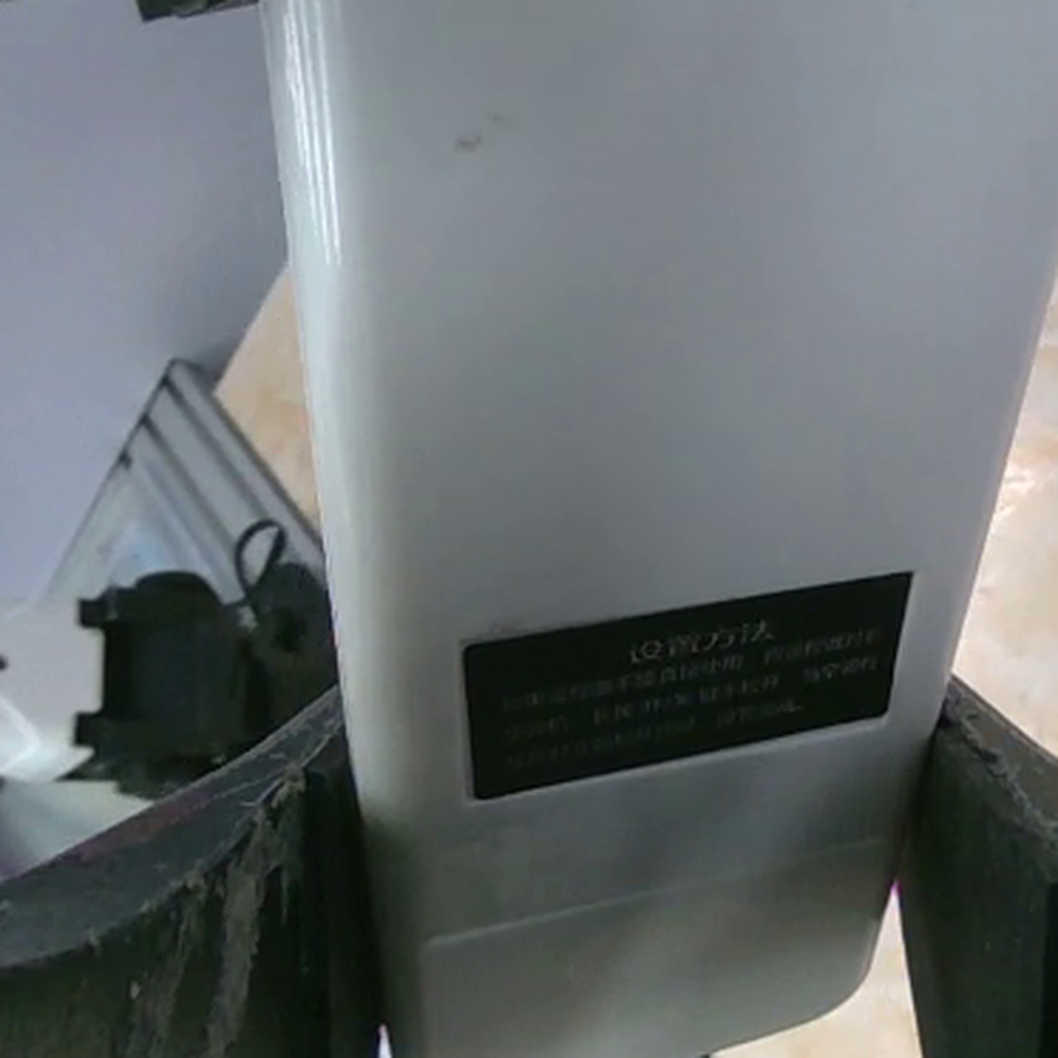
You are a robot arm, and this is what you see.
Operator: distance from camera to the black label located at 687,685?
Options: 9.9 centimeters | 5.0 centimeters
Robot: 9.9 centimeters
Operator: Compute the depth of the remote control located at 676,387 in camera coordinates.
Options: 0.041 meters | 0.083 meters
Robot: 0.083 meters
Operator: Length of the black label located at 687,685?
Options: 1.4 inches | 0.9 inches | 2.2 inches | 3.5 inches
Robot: 1.4 inches
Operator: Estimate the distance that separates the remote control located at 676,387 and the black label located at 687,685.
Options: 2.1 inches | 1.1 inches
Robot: 1.1 inches
